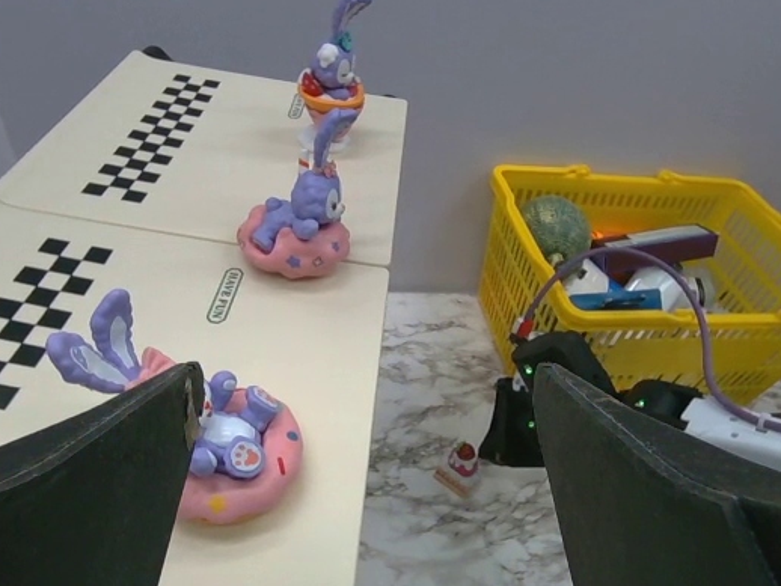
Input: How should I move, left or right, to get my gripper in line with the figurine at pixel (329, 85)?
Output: Left.
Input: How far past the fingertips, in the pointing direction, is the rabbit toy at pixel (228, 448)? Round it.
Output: 0.02 metres.
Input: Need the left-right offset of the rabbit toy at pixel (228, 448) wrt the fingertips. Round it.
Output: 0.06 metres to the left.
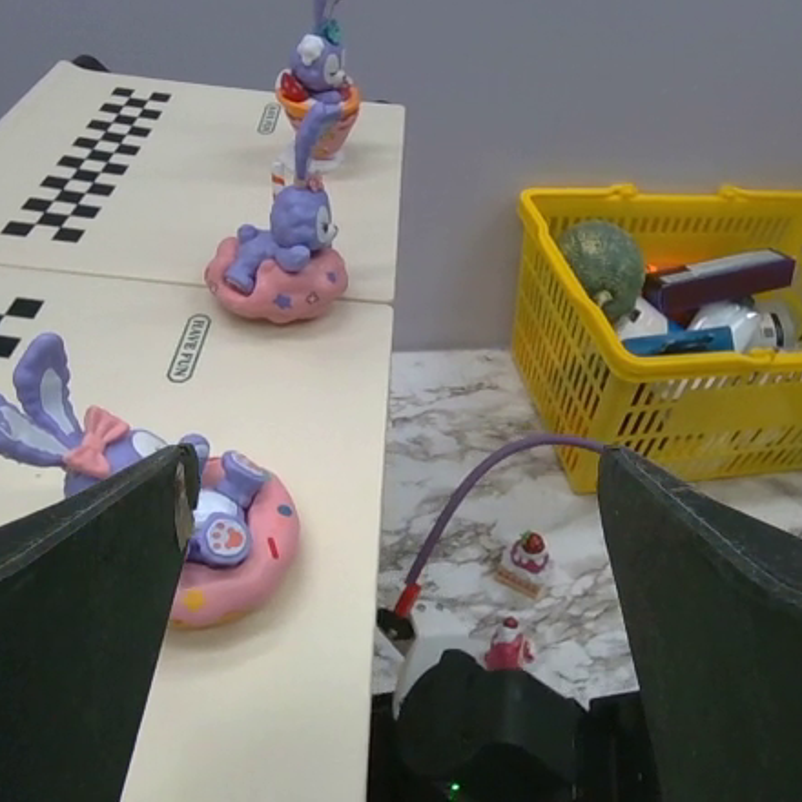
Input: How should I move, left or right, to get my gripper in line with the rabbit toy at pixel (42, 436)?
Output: Left.
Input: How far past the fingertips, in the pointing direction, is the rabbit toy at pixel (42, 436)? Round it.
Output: 0.03 metres.
